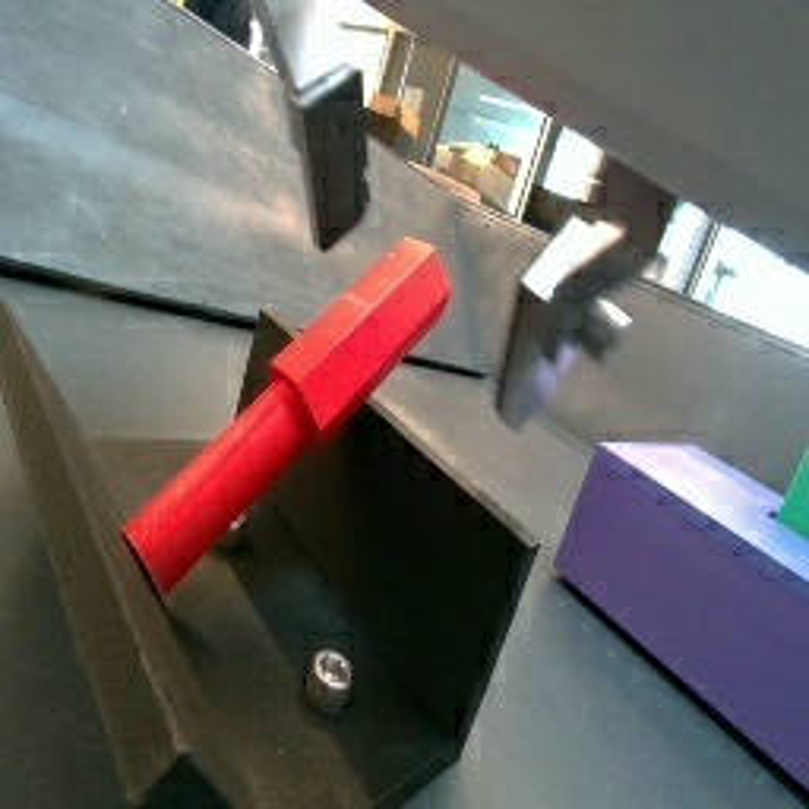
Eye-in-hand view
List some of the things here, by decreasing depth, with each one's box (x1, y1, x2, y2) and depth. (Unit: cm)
- green block: [777, 452, 809, 537], 25.0 cm
- purple block: [556, 442, 809, 787], 19.7 cm
- black metal channel bracket: [0, 307, 537, 809], 14.0 cm
- silver bolt: [307, 651, 351, 714], 11.3 cm

